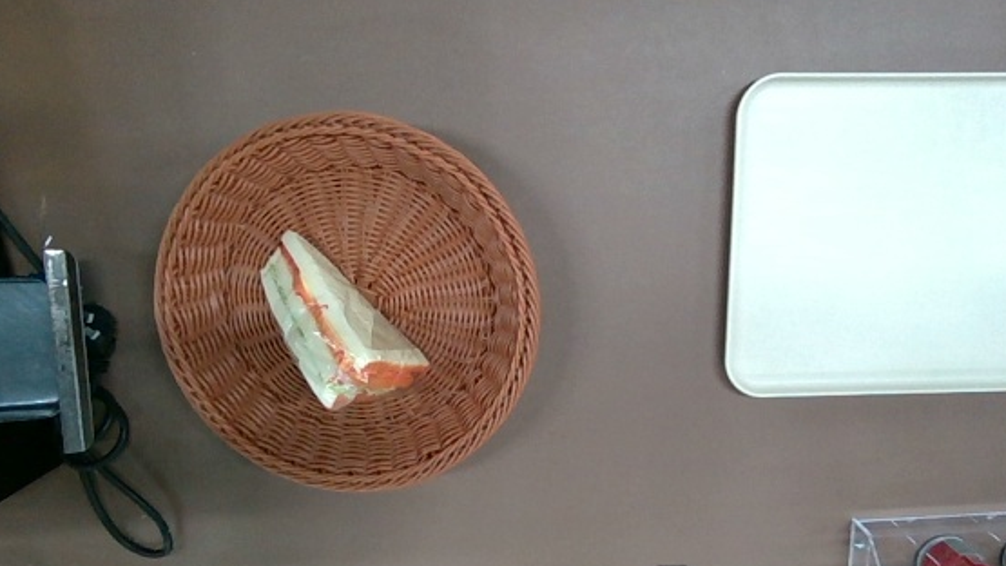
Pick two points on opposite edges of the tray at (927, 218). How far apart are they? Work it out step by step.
Real size ≈ 26.6 cm
Opposite edges: (921, 75), (921, 390)
Size in the image = 390 - 75 = 315 px
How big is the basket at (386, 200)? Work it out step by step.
Real size ≈ 28.7 cm
Opposite edges: (156, 301), (537, 301)
Size in the image = 537 - 156 = 381 px
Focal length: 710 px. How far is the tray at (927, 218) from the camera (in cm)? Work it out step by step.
Depth = focal length * real size / size in the image = 710 * 26.6 / 315 = 60.0 cm
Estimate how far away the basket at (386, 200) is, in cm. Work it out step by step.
Depth = focal length * real size / size in the image = 710 * 28.7 / 381 = 53.5 cm
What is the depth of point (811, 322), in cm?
60.2
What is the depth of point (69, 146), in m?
0.554
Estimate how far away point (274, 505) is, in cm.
63.2
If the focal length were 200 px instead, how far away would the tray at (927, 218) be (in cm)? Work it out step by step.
Depth = focal length * real size / size in the image = 200 * 26.6 / 315 = 16.9 cm
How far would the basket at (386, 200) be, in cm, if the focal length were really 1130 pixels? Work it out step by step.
Depth = focal length * real size / size in the image = 1130 * 28.7 / 381 = 85.1 cm
